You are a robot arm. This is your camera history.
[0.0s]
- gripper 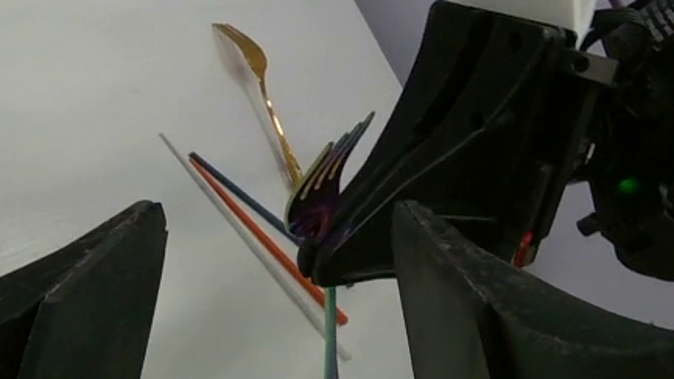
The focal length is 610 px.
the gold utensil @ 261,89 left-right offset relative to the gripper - 29 mm left
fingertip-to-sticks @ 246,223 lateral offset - 35 mm left
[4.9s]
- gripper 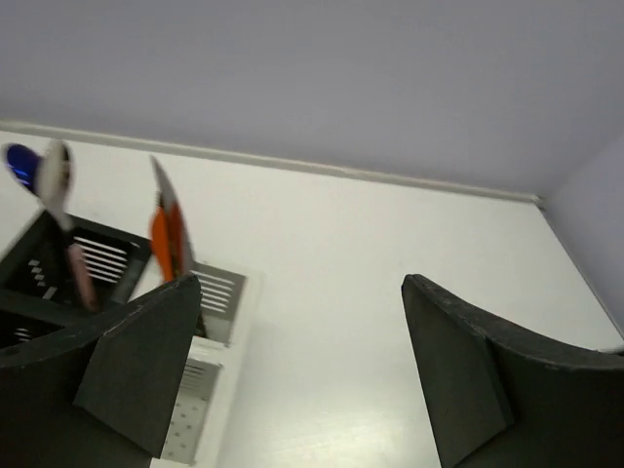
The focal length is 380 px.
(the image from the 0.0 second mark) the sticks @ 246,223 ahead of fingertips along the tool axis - 170 mm
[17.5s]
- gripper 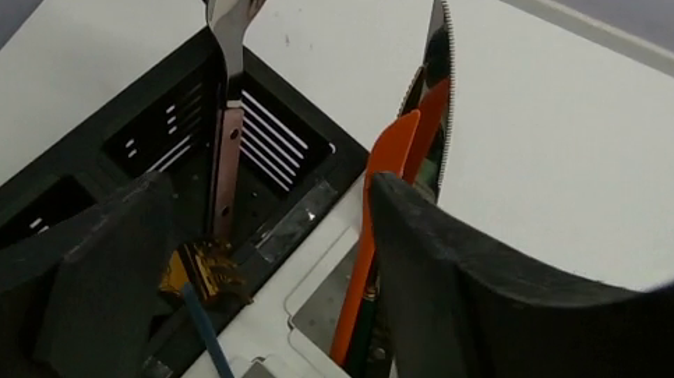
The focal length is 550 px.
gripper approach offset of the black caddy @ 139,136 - 79 mm
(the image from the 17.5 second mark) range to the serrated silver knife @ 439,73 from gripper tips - 95 mm
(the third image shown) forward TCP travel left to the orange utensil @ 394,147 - 41 mm
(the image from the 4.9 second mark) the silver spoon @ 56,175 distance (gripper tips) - 272 mm
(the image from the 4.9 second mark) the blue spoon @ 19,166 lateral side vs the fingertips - left
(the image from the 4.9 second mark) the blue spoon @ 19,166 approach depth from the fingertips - 159 mm
